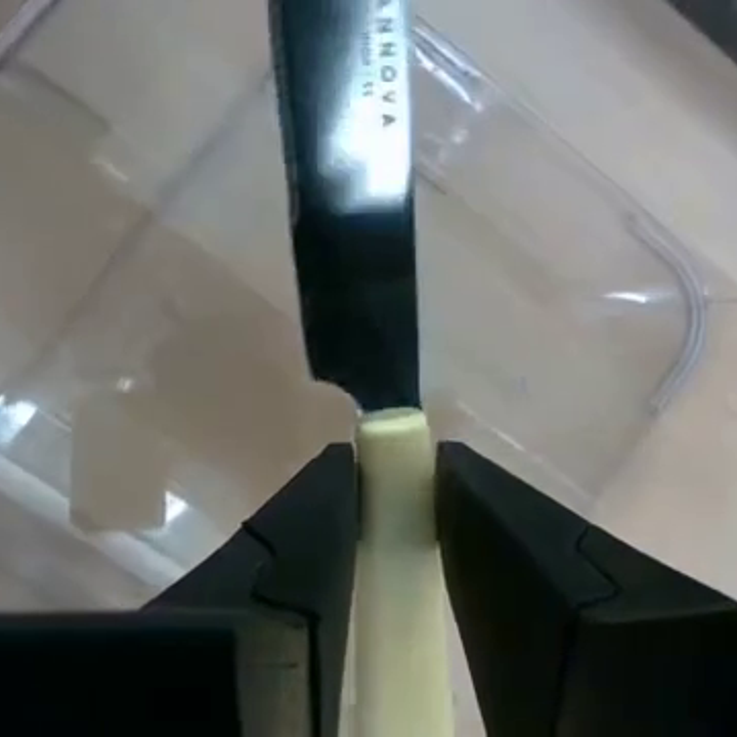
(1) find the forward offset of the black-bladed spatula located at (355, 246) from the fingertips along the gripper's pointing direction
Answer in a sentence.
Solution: Ignoring sideways offset, the black-bladed spatula located at (355, 246) is ahead of the fingertips along the approach axis by 1.2 cm.
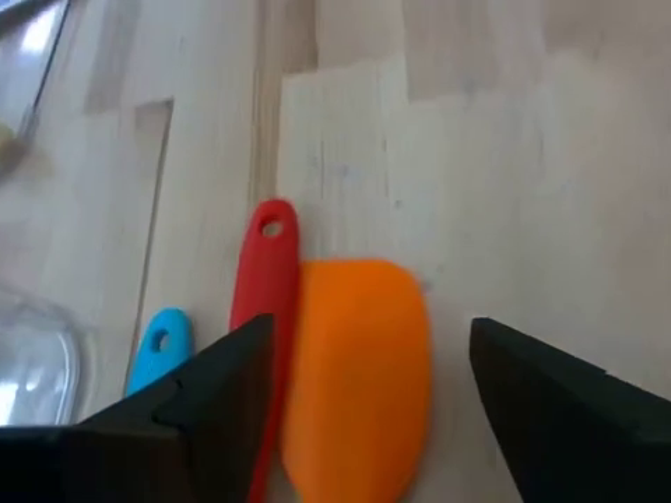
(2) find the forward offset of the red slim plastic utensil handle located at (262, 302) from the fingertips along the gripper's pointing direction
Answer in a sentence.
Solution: Ignoring sideways offset, the red slim plastic utensil handle located at (262, 302) is ahead of the fingertips along the approach axis by 1.7 cm.
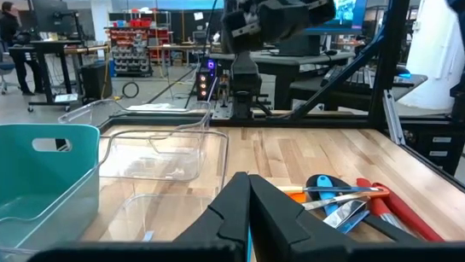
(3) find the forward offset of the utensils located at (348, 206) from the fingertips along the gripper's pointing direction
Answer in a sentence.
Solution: Ignoring sideways offset, the utensils located at (348, 206) is ahead of the fingertips along the approach axis by 22.1 cm.
